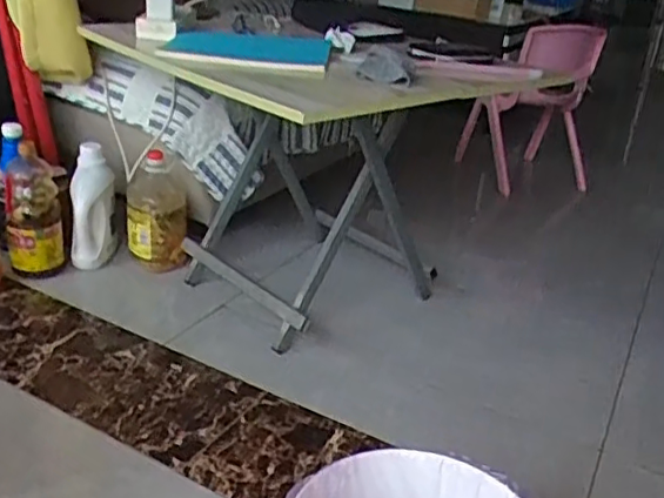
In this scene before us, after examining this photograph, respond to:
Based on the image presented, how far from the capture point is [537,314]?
158.4 cm

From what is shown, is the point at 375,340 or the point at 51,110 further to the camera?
the point at 51,110

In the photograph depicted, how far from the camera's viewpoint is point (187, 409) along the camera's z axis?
1.163 metres

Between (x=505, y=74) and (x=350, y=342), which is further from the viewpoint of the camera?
(x=350, y=342)

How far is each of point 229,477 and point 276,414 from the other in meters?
0.166

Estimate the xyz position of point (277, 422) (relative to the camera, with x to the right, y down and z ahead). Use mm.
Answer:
(-90, 290, 1163)

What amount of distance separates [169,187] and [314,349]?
51.1cm

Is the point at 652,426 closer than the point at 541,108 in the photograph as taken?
Yes

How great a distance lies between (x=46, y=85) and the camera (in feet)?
5.366

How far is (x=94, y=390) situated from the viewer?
118.8 cm

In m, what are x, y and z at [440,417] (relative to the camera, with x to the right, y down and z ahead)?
(0.192, 0.300, 1.236)

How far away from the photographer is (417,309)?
1521mm

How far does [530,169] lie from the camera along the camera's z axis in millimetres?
2617

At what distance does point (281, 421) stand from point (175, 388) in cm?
19.9

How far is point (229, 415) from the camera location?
3.796 feet

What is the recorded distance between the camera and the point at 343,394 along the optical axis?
1294 mm

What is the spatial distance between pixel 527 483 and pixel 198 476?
0.550 meters

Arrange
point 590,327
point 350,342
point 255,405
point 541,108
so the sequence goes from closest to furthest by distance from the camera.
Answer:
point 255,405 < point 350,342 < point 590,327 < point 541,108

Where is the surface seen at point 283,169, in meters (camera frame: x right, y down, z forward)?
(-0.114, -0.187, 1.641)

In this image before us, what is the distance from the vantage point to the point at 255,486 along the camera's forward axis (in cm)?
103.2

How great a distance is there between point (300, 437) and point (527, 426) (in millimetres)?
406

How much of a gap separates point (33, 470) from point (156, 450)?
175mm

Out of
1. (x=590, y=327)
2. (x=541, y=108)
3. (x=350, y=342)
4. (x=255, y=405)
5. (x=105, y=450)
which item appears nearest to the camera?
(x=105, y=450)
